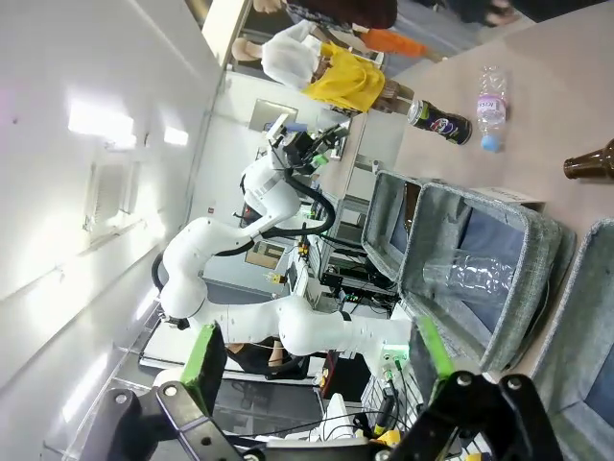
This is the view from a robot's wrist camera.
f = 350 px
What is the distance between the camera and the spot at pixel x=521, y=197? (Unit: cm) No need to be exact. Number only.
44
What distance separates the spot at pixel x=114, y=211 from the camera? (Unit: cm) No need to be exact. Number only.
299
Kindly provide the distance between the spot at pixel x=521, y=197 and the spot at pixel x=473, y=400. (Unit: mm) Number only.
454
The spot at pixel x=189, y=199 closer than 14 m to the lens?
yep
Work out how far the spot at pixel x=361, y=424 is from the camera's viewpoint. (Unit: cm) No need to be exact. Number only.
108
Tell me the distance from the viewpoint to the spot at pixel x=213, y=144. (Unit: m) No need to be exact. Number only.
5.40
